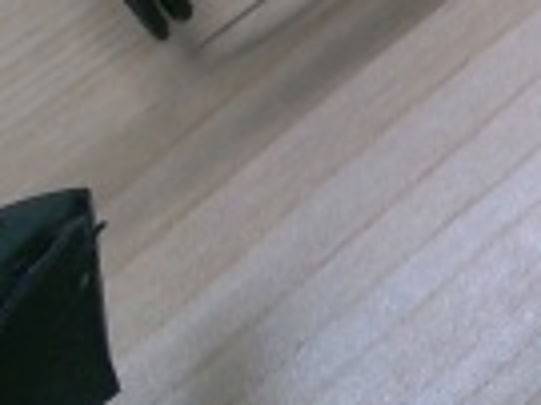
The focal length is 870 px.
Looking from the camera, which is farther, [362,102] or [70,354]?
[362,102]

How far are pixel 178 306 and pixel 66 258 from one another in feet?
0.139

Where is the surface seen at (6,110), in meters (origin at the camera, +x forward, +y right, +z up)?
(0.149, -0.043, 0.015)

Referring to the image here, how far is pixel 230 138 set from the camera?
0.137 metres

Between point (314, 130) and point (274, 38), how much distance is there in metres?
0.018

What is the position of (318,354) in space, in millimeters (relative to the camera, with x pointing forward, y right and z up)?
(122, 7, -21)

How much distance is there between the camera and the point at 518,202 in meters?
0.122

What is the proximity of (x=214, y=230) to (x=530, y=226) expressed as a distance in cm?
4.7

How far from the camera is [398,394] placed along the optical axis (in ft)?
0.384

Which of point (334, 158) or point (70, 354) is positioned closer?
point (70, 354)

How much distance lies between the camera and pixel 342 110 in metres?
0.135

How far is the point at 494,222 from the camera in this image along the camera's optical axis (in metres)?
0.122

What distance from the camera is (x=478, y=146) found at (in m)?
0.127

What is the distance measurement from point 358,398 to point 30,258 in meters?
0.053

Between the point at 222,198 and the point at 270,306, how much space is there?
0.062ft

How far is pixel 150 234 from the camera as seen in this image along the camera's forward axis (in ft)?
0.441

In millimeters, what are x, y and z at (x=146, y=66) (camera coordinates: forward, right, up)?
(146, -20, 22)

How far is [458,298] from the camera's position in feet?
0.393

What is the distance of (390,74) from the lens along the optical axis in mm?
135
